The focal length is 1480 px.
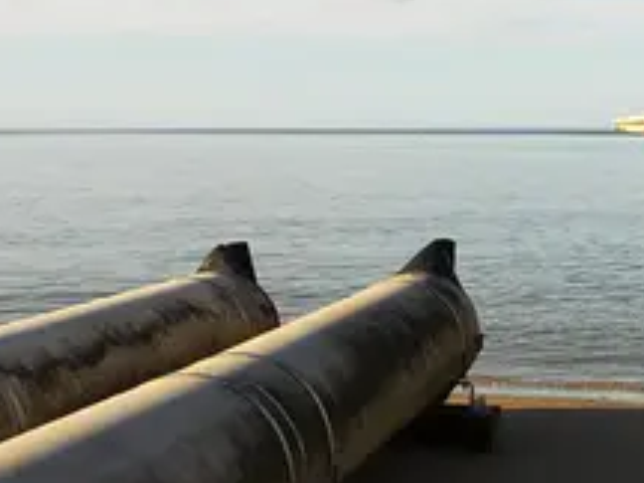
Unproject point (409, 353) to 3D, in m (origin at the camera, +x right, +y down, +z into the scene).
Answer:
(0.56, 0.71, 9.44)

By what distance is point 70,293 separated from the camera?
25.6m

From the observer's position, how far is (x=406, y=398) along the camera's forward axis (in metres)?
9.19

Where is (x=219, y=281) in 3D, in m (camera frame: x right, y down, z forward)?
(-0.73, 0.29, 11.08)

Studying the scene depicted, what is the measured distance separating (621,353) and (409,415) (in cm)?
882

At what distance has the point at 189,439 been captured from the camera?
21.5 ft

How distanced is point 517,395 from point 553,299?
984 cm

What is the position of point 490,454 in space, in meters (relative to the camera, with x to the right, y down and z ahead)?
(1.17, 1.48, 10.33)

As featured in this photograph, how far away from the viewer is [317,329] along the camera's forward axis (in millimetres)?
8765

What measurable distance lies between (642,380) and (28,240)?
2468 cm

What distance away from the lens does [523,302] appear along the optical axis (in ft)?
75.5

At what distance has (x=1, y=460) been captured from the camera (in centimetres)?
589

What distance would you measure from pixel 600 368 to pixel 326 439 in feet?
30.7

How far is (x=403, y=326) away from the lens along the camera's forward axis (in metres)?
9.63

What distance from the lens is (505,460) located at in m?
10.2

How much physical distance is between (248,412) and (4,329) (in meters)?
2.48

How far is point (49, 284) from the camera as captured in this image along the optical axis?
89.0ft
